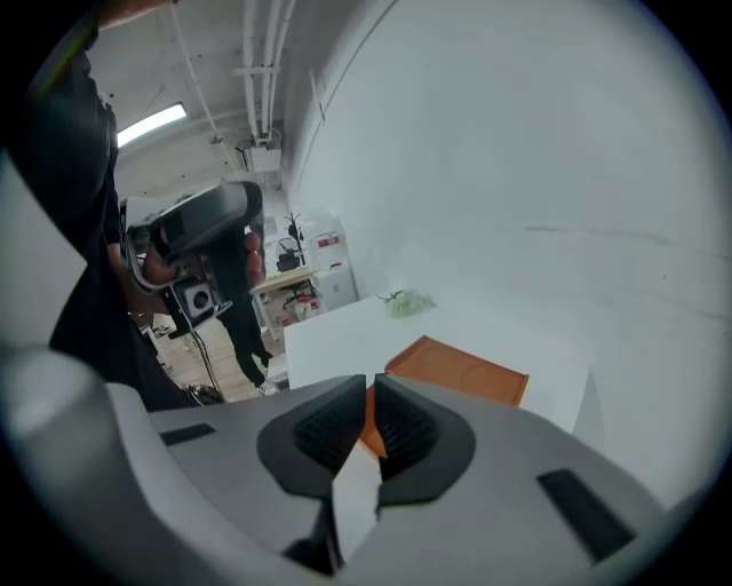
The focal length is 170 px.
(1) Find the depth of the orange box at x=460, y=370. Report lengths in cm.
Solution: Roughly 28.6 cm
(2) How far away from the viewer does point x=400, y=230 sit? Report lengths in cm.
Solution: Roughly 75.1 cm
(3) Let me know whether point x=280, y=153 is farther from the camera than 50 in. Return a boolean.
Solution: True
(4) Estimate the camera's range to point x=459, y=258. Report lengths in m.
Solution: Roughly 0.532 m
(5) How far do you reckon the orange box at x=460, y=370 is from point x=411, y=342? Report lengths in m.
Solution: Roughly 0.224 m
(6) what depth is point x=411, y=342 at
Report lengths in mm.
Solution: Roughly 506 mm
